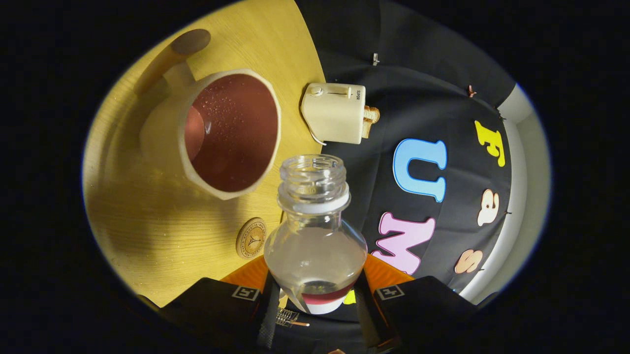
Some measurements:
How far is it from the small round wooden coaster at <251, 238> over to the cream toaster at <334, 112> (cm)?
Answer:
35.0 centimeters.
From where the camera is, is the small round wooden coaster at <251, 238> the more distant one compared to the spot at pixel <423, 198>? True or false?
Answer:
False.
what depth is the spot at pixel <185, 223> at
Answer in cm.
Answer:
12.3 centimeters.
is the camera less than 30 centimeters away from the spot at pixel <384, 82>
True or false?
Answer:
False.
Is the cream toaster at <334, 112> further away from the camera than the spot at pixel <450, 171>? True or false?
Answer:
False.
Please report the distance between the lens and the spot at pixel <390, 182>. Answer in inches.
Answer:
26.2 inches.
